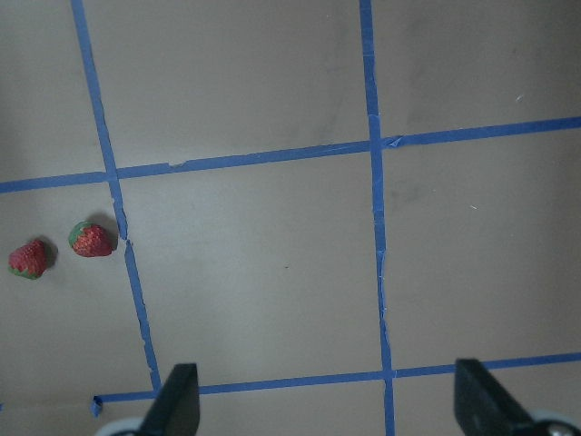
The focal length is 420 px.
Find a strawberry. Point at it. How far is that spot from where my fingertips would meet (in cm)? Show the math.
Where the fingertips would meet: at (323, 371), depth ~ 16.0 cm
Strawberry: at (27, 261), depth ~ 38.2 cm
Forward = object depth - fingertip depth = 38.2 - 16.0 = 22.2 cm
Right of the fingertips ~ -25.3 cm
Down from the fingertips ~ -2.0 cm
Total distance = sqrt(forward**2 + right**2 + down**2) = sqrt(22.2**2 + (-25.3)**2 + (-2.0)**2) = 33.7 cm
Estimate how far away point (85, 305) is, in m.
0.42
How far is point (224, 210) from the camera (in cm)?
39.3
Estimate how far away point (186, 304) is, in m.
0.42
